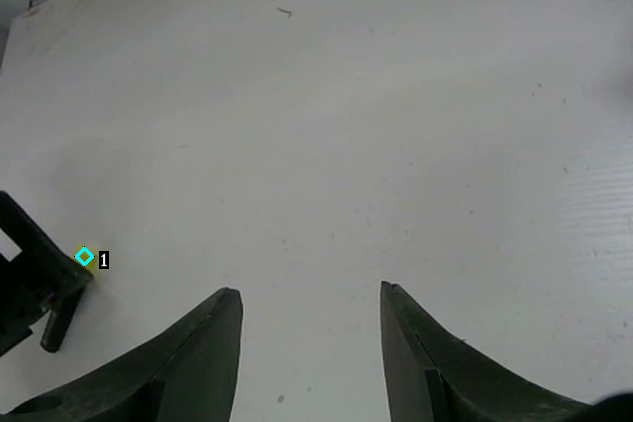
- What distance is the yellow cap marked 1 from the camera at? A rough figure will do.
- Maybe 53cm.
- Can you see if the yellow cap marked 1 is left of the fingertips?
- yes
